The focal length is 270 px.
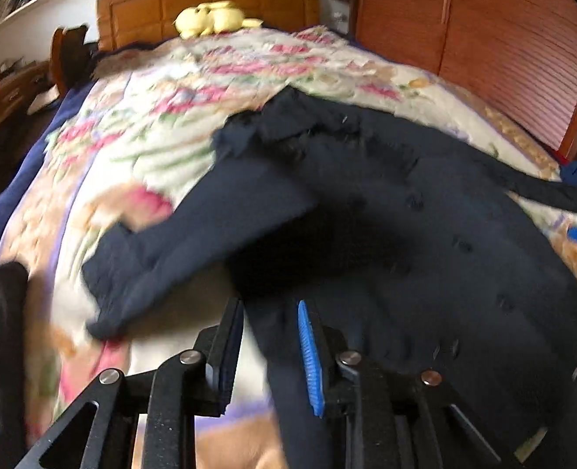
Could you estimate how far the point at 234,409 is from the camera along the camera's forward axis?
0.536 ft

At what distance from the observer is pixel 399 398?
0.064 m

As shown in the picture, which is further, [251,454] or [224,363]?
[251,454]

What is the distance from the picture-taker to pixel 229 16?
1051 millimetres

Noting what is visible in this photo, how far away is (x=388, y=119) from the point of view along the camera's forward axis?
471 mm

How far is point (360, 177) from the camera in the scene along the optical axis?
0.339 meters

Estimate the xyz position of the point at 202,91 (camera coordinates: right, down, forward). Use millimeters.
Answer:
(-210, -362, 590)

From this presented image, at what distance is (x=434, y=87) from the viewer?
64.6cm

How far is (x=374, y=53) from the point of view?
106.8 cm

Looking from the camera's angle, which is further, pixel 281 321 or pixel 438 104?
pixel 438 104

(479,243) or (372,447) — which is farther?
(479,243)

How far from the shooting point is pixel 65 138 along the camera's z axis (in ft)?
1.533

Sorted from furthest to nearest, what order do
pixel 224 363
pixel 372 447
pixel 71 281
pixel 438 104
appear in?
pixel 438 104, pixel 71 281, pixel 224 363, pixel 372 447

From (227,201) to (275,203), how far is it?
1.62 inches

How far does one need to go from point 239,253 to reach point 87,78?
1235 mm

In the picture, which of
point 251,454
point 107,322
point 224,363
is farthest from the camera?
point 107,322

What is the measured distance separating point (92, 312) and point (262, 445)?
19.7 centimetres

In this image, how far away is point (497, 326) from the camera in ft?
0.603

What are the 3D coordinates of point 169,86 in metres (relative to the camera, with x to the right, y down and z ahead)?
(-0.332, -0.429, 0.637)

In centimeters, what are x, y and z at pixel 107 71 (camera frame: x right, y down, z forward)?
(-81.5, -76.4, 86.4)

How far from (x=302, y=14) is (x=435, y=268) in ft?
5.983

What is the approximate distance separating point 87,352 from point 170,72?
3.083ft

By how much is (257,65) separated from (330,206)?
75.4 centimetres
